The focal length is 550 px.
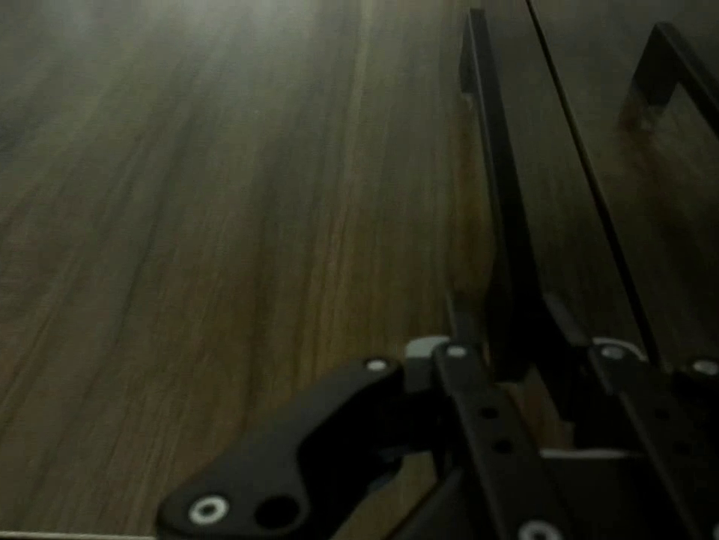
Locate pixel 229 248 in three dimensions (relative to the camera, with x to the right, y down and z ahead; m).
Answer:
(-0.050, -0.008, 0.216)

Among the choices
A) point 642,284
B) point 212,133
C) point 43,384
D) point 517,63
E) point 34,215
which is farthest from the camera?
point 517,63

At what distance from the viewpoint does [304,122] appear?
10.95 inches

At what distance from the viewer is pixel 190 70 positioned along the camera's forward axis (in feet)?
1.028

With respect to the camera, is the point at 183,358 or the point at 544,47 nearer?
the point at 183,358

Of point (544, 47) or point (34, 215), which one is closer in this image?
point (34, 215)

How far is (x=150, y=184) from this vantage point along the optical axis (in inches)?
9.56

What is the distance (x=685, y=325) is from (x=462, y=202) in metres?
0.099

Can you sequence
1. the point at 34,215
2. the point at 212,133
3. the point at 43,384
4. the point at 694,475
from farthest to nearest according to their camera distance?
the point at 212,133
the point at 34,215
the point at 43,384
the point at 694,475

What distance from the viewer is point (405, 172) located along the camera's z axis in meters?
0.250

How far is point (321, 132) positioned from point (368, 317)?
0.119 m

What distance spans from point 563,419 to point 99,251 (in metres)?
0.174

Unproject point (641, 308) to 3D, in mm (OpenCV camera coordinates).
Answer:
(103, 14, 194)

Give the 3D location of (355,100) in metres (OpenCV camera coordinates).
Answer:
(-0.002, -0.090, 0.294)

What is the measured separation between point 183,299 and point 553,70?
0.254m

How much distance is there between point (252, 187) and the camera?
9.55 inches

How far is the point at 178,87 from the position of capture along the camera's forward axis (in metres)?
0.301

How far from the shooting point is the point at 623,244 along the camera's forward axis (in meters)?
0.217

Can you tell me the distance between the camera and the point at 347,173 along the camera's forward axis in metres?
0.250

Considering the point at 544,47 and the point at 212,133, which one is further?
the point at 544,47

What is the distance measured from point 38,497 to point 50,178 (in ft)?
0.473

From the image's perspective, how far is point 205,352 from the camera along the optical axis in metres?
0.182

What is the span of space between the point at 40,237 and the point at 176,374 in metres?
0.090
